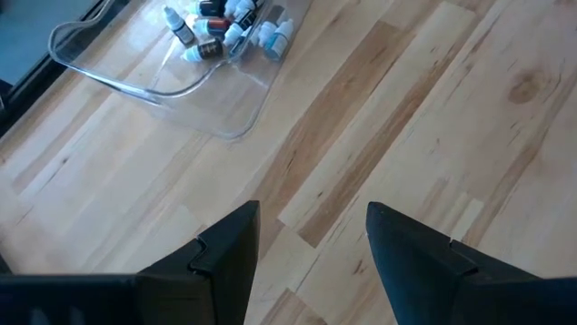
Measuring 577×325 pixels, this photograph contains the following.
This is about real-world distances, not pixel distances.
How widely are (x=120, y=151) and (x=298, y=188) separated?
8.41 inches

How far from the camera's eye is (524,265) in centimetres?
21.8

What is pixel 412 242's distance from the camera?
0.245 ft

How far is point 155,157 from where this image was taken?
1.059 ft

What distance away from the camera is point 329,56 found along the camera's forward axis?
0.32 meters

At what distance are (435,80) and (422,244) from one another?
0.834 ft

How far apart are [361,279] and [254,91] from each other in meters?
0.21

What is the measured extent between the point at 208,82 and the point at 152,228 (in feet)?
0.56

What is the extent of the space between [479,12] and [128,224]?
0.42m

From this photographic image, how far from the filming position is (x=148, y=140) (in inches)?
13.08

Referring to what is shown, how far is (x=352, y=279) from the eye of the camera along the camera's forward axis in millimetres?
241

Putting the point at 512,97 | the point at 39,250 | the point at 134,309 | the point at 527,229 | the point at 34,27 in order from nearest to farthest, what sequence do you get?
the point at 134,309, the point at 527,229, the point at 512,97, the point at 39,250, the point at 34,27

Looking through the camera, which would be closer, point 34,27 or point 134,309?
point 134,309

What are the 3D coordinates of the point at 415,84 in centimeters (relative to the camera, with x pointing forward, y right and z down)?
(28.4, 12.3, -7.6)

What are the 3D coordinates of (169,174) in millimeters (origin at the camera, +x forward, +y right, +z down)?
(312, -126, 12)

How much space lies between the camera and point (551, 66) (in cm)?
26.0

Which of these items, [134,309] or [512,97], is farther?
[512,97]

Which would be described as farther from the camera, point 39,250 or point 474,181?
point 39,250

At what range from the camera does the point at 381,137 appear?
27.4 centimetres

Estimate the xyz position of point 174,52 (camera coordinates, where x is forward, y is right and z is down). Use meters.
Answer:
(0.368, -0.143, -0.137)

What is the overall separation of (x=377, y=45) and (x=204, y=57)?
193 millimetres

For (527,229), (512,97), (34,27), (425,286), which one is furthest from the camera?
(34,27)

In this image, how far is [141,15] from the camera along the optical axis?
404mm
